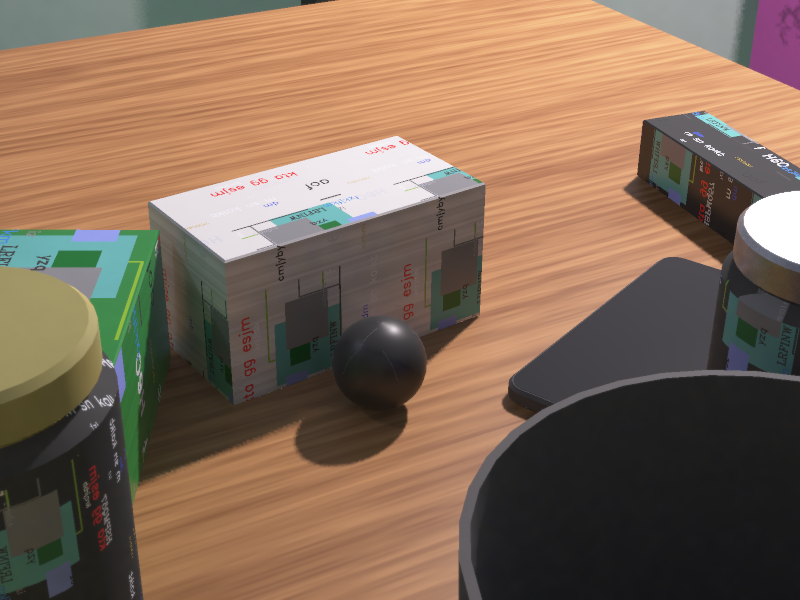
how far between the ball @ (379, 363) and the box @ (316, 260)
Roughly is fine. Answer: 5cm
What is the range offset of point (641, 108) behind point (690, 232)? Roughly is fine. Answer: 16cm
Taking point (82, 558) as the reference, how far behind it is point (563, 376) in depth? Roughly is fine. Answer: 23cm
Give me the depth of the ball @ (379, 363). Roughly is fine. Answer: 52cm
